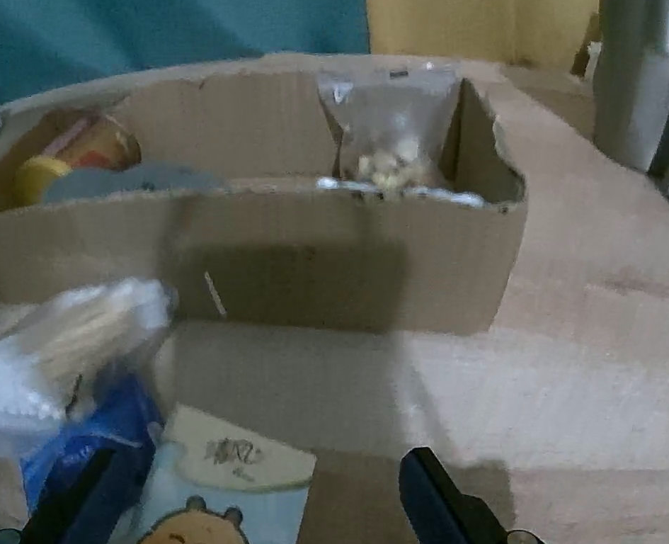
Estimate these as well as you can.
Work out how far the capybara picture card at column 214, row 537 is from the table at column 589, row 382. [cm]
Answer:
15.3 cm.
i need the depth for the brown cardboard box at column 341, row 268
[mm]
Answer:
153 mm.
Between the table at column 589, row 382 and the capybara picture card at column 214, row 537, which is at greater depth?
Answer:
The table.
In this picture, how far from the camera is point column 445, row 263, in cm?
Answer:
14.5 cm.
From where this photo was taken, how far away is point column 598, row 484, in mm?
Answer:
125 mm.
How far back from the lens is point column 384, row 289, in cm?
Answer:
15.8 cm.
